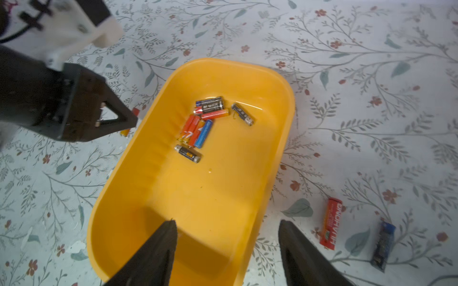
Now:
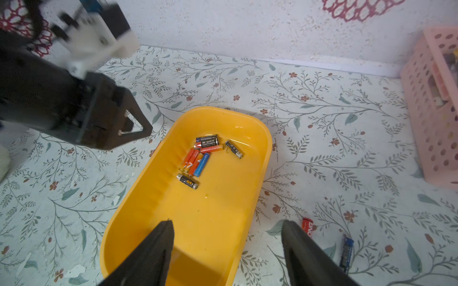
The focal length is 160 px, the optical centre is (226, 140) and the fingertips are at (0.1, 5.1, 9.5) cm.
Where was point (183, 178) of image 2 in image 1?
[182, 149]
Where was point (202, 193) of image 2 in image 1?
[205, 167]
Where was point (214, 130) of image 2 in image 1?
[218, 91]
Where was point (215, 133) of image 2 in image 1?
[219, 95]
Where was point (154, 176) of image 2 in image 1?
[147, 149]
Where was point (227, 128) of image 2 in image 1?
[233, 87]
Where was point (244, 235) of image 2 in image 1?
[256, 219]
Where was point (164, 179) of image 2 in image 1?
[160, 152]
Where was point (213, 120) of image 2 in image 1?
[216, 78]
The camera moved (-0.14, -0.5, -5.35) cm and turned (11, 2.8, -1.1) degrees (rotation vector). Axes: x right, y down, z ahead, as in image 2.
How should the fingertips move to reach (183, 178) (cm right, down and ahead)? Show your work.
Same point in image 1: (182, 149)
Lens distortion: small
With the camera's turn undone = (182, 149) rotated by (-11, -2.8, 1.1) degrees = (172, 180)
Disparity in x = 172 - 183 = -11 px
Pixels from centre = 172 - 226 = -54 px
Depth = (focal length * move right - pixels from centre * move ahead) / disparity = (160 * (-0.14) - (-54) * (-5.35)) / (-11) = (-22.4 - 288.9) / (-11) = -311.3 / (-11) = 28.3 cm
Right of the camera ≈ -7.6 cm
Down from the camera ≈ 6.2 cm
Offset = (right, down, depth) - fingertips = (-7.6, 6.2, 28.3) - (0.1, 5.1, 9.5) = (-7.7, 1.1, 18.8) cm
Would closing now pinch that exact spot? no
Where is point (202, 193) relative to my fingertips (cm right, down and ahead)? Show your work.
Same point in image 1: (205, 167)
Lens distortion: small
With the camera's turn undone = (205, 167) rotated by (-11, -2.8, 1.1) degrees = (195, 200)
Disparity in x = 195 - 202 = -7 px, too small to triangulate
Depth ≈ 26.9 cm
Right of the camera ≈ -4.2 cm
Down from the camera ≈ 8.4 cm
Offset = (right, down, depth) - fingertips = (-4.2, 8.4, 26.9) - (0.1, 5.1, 9.5) = (-4.3, 3.3, 17.4) cm
Would closing now pinch that exact spot? no
